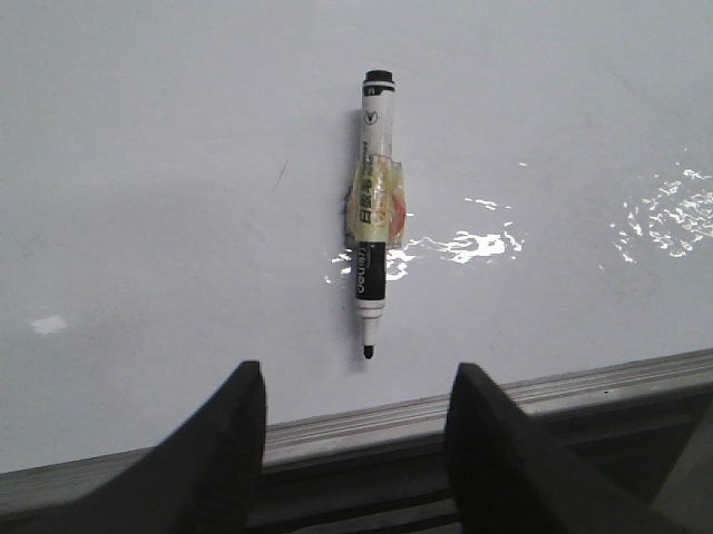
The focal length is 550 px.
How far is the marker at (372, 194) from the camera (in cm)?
24.5
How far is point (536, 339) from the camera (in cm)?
28.9
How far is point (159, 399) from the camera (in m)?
0.257
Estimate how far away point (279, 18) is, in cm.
26.1
